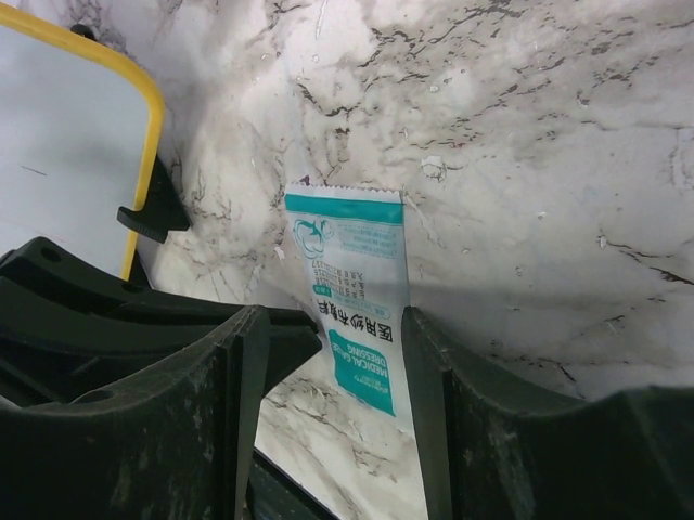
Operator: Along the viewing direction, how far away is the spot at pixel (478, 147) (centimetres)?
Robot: Close to 11.1 centimetres.
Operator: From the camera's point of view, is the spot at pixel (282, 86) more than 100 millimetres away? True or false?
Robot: True.
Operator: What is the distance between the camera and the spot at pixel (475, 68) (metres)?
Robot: Close to 0.104 metres.
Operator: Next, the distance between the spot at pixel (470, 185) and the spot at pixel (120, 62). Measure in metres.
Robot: Best guess: 0.146 metres.
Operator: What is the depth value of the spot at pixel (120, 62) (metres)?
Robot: Approximately 0.167 metres.
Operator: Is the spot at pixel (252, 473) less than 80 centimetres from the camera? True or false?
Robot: True.
